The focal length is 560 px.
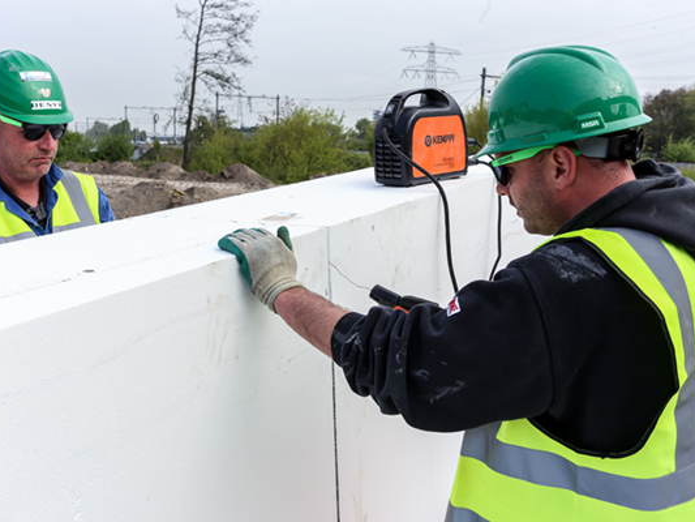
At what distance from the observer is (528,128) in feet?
4.72

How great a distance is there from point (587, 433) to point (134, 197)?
1066 cm

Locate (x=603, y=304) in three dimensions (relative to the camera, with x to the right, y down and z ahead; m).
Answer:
(0.50, 0.09, 1.10)

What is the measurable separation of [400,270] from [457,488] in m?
0.90

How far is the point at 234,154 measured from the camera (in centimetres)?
2083

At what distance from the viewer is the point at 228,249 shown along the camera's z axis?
4.63ft

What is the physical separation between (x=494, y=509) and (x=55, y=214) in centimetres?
213

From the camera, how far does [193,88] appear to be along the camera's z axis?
21.7 meters

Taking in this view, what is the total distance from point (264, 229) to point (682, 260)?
1006mm

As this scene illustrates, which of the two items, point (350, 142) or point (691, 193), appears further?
point (350, 142)

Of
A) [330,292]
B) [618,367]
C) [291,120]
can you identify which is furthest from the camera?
[291,120]

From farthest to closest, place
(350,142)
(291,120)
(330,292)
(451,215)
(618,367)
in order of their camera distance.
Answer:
(350,142)
(291,120)
(451,215)
(330,292)
(618,367)

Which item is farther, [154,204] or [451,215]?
[154,204]

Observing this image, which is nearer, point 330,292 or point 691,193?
point 691,193

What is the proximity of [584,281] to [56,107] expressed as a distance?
2223 mm

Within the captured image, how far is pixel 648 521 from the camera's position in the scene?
121 cm

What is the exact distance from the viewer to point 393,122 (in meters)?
2.55

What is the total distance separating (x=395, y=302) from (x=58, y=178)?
1.76 metres

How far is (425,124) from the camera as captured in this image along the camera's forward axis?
2597 mm

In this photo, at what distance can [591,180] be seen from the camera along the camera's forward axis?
4.55 ft

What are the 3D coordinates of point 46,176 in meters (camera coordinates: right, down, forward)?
(-1.35, -0.38, 2.48)

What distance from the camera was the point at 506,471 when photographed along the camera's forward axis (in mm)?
1341

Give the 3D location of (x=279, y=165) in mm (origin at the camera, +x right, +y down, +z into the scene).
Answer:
(-2385, -3367, 19602)
